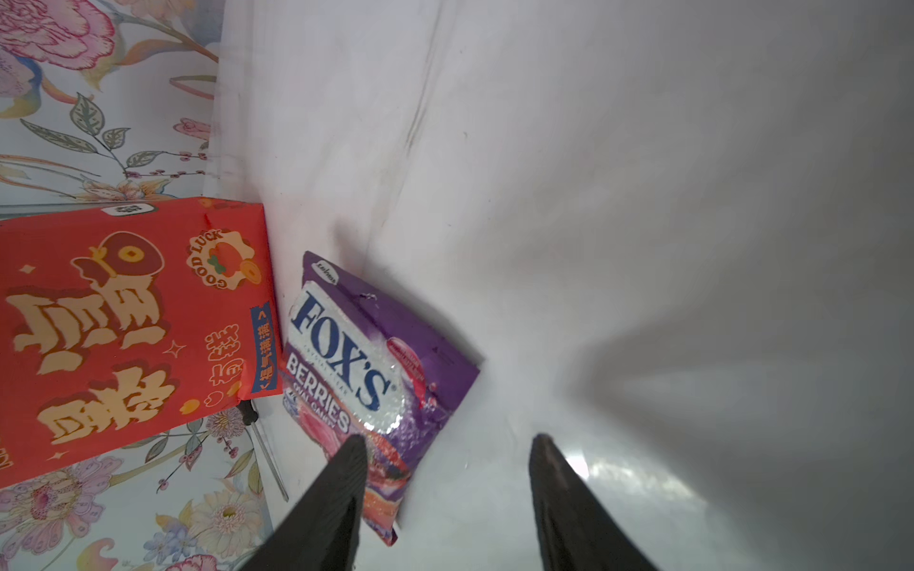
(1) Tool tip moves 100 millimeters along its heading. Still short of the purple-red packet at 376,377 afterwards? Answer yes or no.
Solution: No.
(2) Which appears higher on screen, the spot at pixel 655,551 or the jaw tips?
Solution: The jaw tips.
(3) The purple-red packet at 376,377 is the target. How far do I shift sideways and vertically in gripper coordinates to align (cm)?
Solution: left 3.0 and down 2.0
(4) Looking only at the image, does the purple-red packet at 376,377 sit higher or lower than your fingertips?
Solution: Higher.
